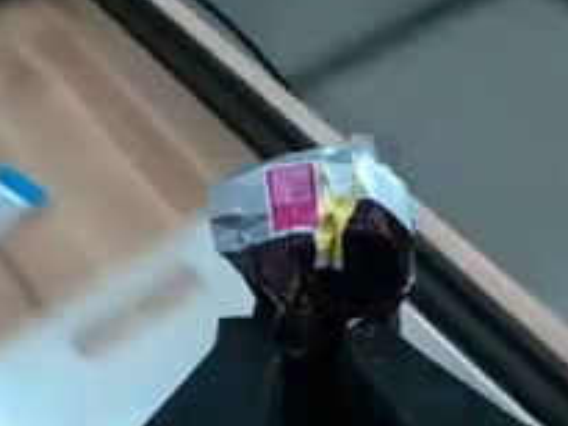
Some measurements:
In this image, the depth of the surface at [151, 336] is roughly 35.1 centimetres.
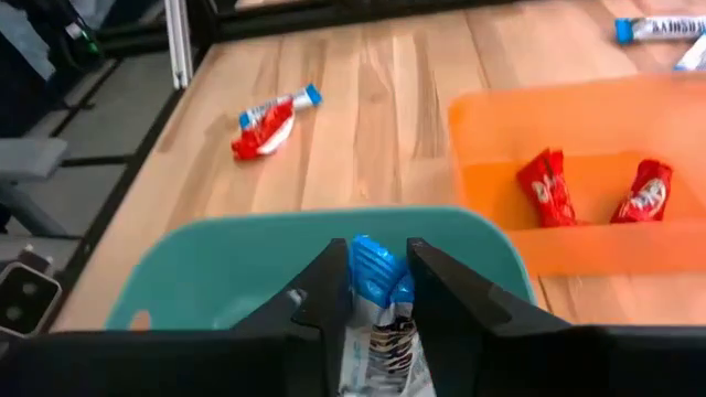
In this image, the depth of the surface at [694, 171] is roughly 26.3 centimetres.
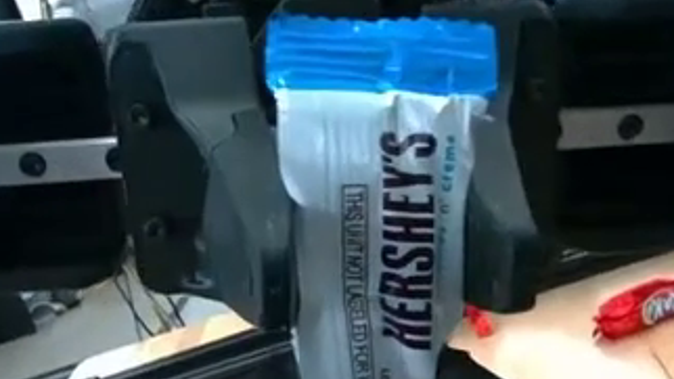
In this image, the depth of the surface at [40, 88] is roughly 15.6 centimetres.
